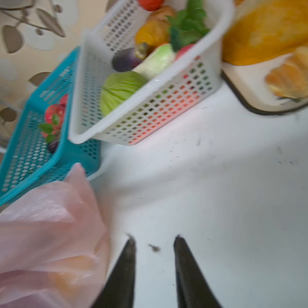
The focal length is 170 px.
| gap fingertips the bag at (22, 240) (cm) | 15 |
